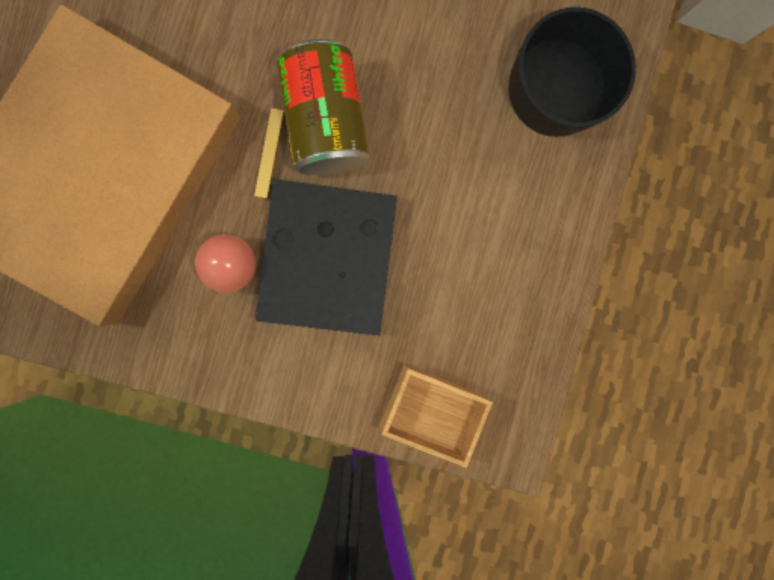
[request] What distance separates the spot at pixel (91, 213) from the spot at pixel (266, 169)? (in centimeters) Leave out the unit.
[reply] 16.9
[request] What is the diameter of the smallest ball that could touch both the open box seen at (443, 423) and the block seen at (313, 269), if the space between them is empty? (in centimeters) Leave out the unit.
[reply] 4.1
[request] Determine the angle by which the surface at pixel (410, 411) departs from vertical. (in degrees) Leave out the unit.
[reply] 90
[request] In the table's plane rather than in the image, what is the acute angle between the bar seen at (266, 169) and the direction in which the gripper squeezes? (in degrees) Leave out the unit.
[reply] 78
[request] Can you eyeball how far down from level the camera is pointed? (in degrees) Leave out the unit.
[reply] 86
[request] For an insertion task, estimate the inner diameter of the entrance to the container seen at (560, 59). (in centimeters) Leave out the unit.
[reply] 10.9
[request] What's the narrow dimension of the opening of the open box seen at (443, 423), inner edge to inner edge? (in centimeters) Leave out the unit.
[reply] 6.1
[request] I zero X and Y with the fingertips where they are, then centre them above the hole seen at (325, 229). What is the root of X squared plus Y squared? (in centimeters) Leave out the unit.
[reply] 12.3
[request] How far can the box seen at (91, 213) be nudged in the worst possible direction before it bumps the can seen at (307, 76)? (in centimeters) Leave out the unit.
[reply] 4.8
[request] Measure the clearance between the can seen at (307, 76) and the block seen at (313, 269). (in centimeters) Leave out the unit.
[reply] 0.9
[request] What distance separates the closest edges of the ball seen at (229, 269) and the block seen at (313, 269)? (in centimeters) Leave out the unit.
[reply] 0.6
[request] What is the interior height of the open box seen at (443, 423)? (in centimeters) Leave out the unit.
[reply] 3.4
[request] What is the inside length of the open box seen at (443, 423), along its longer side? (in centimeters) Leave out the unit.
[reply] 8.2
